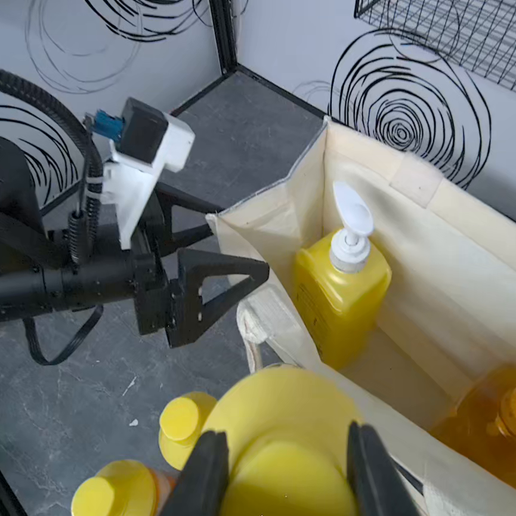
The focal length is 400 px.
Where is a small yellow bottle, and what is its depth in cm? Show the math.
Pixel: (342, 277)
Edge pixels: (295, 259), (385, 292)
Apparent size = sqrt((385 - 295)**2 + (292 - 259)**2) = 96 px
Actual size ~ 9.0 cm
Depth = focal length * actual size / apparent size = 400 * 9.0 / 96 = 37.5 cm
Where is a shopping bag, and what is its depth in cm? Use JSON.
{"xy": [489, 302], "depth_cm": 35.0}
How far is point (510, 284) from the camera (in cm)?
33.2
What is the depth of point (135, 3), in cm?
70.0
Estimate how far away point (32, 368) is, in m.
0.546
